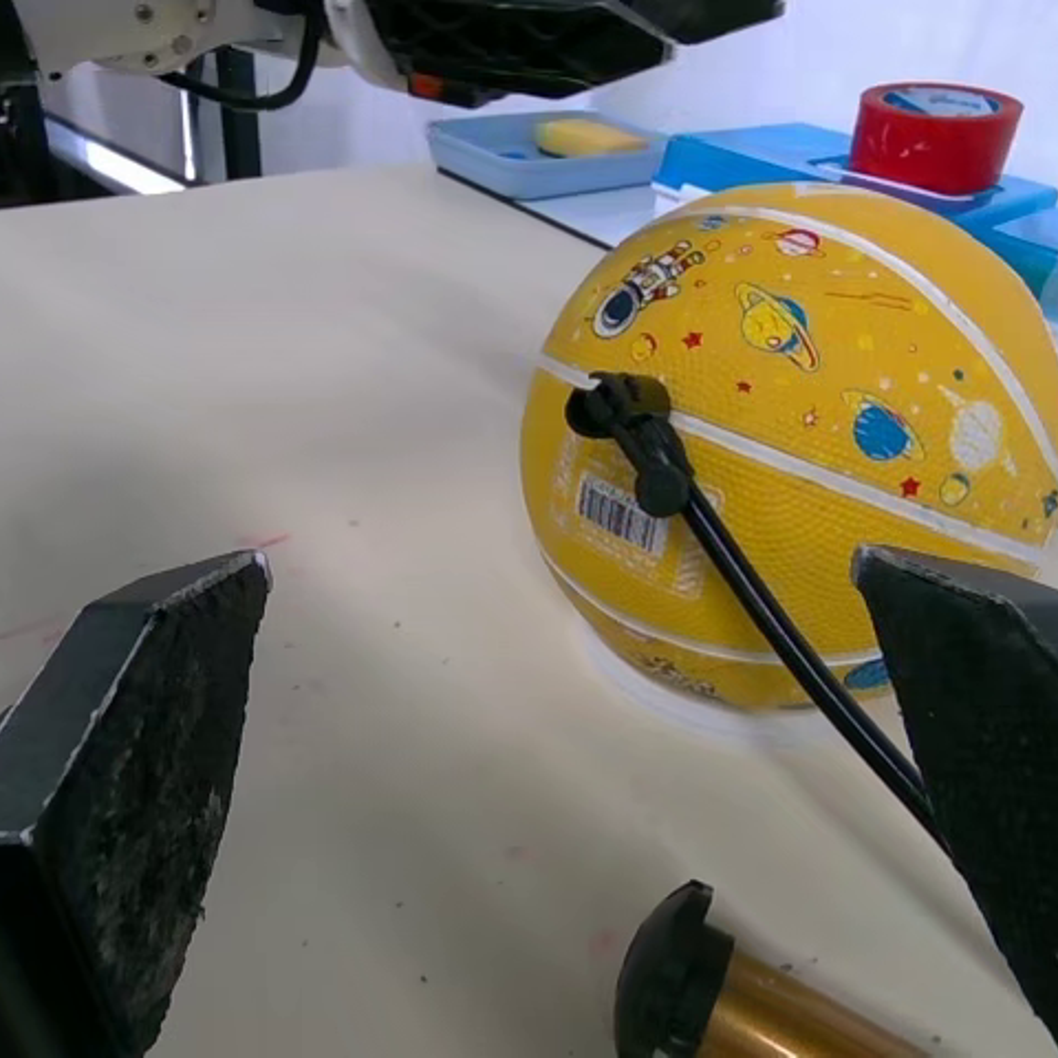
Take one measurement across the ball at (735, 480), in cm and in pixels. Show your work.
Actual span ≈ 15.5 cm
Endpoints: (578, 608), (1004, 264)
Apparent span = √((1004 - 578)² + (608 - 264)²) = 548 px
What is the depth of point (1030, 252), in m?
0.474
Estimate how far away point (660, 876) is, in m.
0.250
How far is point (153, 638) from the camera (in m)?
0.070
